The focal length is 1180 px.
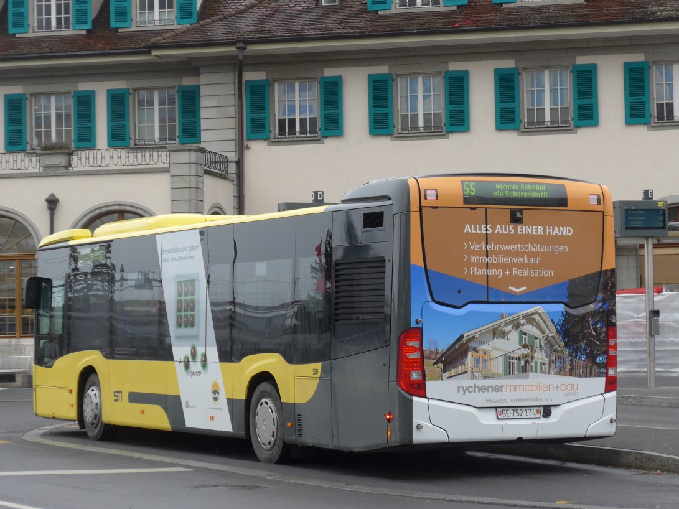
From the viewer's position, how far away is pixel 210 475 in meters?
11.9

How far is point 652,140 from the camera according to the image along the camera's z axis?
95.0 feet

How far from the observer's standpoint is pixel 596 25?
28.3 meters

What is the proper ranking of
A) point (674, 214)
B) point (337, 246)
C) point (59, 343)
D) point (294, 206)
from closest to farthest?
point (337, 246) → point (294, 206) → point (59, 343) → point (674, 214)

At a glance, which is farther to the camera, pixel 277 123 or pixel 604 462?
pixel 277 123

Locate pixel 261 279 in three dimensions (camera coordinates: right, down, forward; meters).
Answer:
(-0.85, 0.27, 12.83)

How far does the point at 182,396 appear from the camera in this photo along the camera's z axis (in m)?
14.3

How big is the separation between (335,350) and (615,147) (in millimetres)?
19128

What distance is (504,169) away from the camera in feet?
97.0

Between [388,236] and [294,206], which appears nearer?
[388,236]

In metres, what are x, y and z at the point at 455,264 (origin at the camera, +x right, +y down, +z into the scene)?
(1.07, 0.09, 10.93)

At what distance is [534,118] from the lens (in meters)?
29.4

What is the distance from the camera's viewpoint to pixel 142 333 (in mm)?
15064

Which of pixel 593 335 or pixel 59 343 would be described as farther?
pixel 59 343

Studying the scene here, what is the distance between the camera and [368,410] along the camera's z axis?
36.1ft

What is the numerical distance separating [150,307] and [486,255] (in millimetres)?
5389

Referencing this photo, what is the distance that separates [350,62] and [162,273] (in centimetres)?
1651

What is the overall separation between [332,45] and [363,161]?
9.89ft

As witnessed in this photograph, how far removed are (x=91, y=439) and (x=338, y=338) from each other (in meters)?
6.07

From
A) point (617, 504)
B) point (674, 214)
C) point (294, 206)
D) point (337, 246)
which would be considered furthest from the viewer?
point (674, 214)

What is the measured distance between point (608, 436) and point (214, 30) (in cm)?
2173

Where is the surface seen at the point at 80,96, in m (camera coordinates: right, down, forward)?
(-7.05, -4.31, 32.26)

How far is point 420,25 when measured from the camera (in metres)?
29.4
